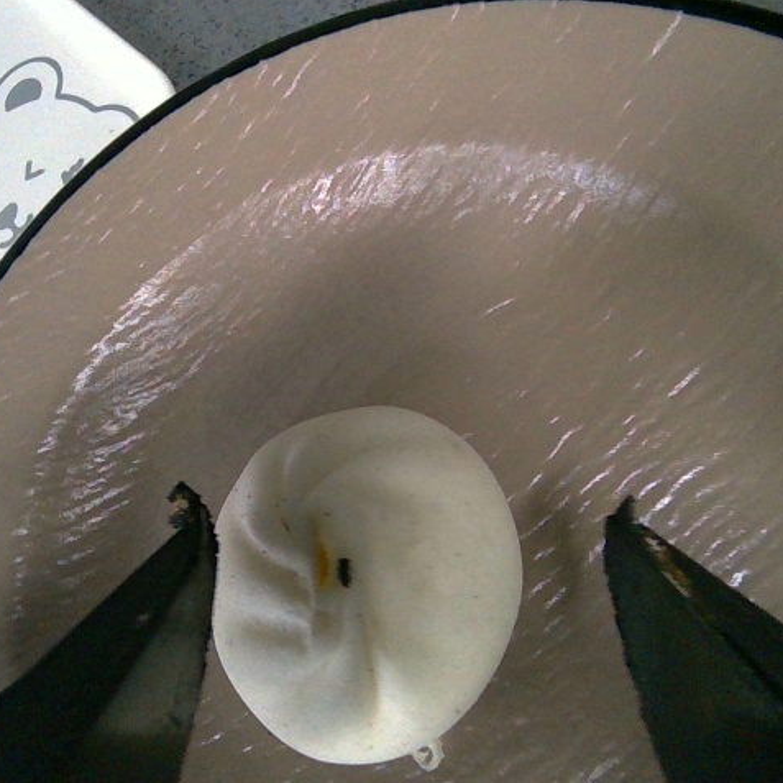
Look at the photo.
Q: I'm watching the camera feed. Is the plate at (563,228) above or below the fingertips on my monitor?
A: above
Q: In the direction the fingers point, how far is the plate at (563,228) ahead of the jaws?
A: 1.9 in
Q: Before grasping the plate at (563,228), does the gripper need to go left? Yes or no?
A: no
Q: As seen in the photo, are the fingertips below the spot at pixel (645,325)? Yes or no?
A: yes
